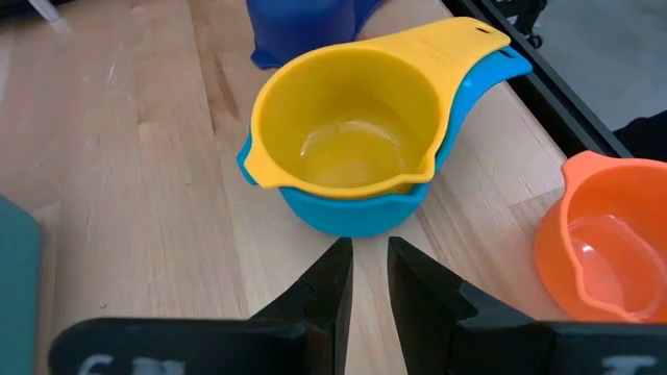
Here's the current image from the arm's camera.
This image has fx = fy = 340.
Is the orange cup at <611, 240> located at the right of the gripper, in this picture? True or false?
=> true
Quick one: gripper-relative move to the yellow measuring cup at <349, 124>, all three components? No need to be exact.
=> 0cm to the left, 3cm up and 9cm forward to reach the yellow measuring cup at <349, 124>.
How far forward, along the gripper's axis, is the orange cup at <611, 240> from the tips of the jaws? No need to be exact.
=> Around 4cm to go.
